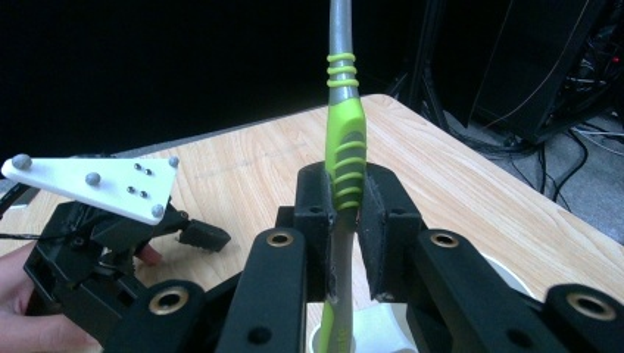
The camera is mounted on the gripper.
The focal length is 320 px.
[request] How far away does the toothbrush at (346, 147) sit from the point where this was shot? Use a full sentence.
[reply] The distance from the camera to the toothbrush at (346, 147) is 92mm.
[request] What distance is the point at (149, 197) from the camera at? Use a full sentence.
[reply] The point at (149, 197) sits 184mm from the camera.
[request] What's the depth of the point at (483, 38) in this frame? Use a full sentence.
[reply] From the viewpoint of this photo, the point at (483, 38) is 1182mm away.
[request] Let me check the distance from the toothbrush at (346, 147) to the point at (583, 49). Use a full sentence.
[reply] From the toothbrush at (346, 147) to the point at (583, 49) it is 1447mm.
